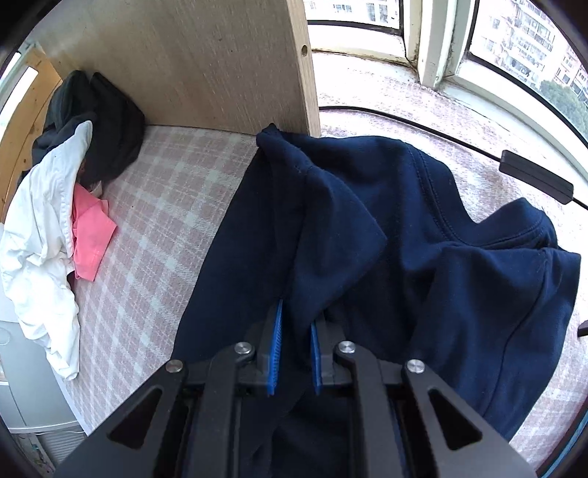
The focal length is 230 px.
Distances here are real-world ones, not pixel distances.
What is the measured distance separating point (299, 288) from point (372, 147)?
0.094 m

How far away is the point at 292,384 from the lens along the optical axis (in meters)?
0.115

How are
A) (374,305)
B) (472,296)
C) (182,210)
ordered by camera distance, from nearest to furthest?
(472,296) < (374,305) < (182,210)

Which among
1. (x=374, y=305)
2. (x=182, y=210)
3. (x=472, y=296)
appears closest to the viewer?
(x=472, y=296)

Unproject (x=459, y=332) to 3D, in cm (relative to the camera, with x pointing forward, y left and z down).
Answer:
(7.9, -7.8, 4.4)

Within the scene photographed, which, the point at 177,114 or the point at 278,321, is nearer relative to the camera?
the point at 278,321

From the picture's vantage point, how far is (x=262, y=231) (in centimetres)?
14.2

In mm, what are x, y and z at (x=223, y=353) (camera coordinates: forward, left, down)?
(69, 25, 40)

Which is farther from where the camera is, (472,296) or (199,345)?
(199,345)

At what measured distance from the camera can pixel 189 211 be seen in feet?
0.580

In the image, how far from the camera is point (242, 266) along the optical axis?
141 mm

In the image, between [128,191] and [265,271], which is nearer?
[265,271]

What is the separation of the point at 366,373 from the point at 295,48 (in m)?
0.143

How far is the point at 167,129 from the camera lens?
21.9cm

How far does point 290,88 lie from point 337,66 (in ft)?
0.363

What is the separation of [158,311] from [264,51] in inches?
8.19

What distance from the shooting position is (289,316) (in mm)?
109

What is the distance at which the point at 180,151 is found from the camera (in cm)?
20.1

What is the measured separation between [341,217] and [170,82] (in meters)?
0.183

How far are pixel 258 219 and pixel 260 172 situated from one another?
0.033 m

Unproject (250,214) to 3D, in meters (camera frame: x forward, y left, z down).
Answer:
(0.146, 0.029, -0.016)

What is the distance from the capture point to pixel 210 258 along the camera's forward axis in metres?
0.146

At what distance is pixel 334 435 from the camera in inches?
4.07
